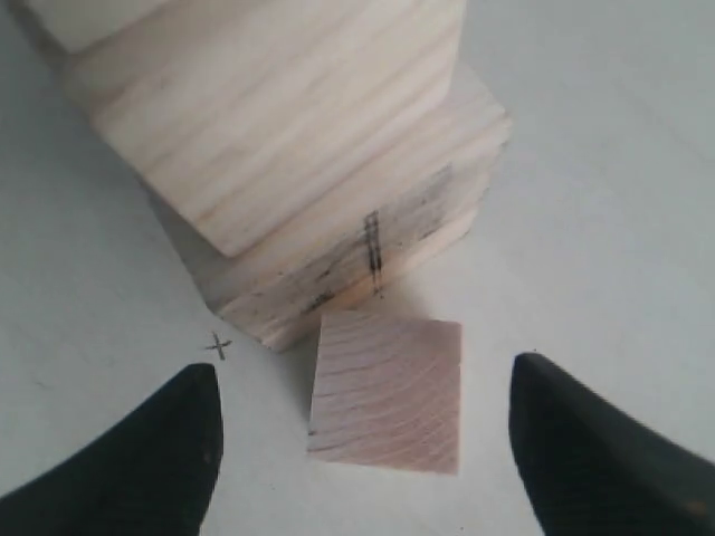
- Suppose the picture is spun 180°: on which side of the tiny dark cross at (219, 345) does the small block at (385, 391) land, right or left?
= left
- Name the side of the tiny dark cross at (219, 345) where the small block at (385, 391) is, right or left.
= right
